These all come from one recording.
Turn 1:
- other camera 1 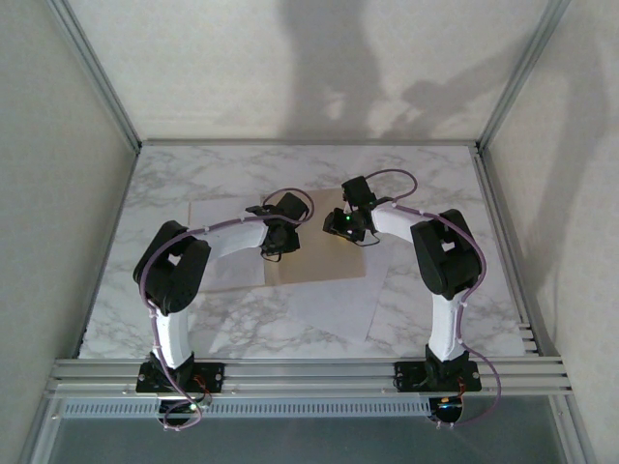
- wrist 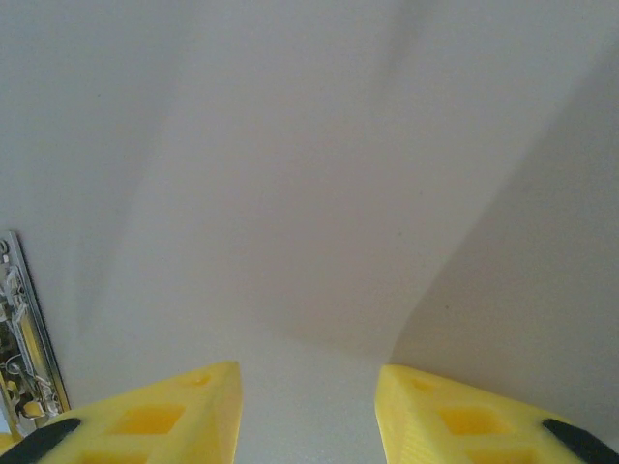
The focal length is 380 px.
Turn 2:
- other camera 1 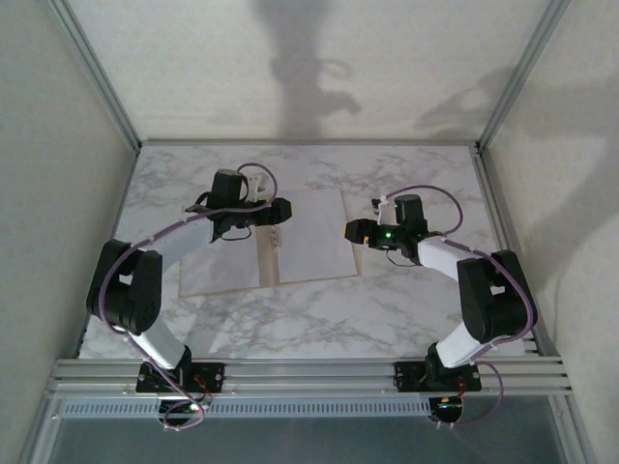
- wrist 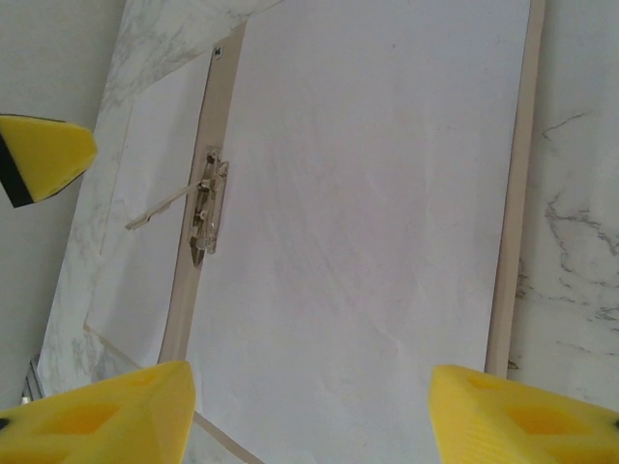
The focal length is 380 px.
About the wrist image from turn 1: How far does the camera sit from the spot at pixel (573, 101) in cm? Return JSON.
{"answer_cm": 6.6}
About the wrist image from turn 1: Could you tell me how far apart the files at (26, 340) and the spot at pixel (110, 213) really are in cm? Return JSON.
{"answer_cm": 8.7}
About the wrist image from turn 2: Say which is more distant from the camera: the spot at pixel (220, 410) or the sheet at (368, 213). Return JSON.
{"answer": "spot at pixel (220, 410)"}
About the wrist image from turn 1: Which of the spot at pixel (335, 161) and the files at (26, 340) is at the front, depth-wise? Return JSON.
{"answer": "spot at pixel (335, 161)"}
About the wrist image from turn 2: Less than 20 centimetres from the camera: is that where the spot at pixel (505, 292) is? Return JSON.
{"answer": true}
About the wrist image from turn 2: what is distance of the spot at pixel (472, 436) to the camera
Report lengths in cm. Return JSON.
{"answer_cm": 7.1}
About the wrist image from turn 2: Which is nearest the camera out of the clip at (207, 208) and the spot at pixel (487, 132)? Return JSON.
{"answer": "spot at pixel (487, 132)"}
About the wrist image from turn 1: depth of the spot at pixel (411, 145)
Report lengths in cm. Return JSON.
{"answer_cm": 8.0}
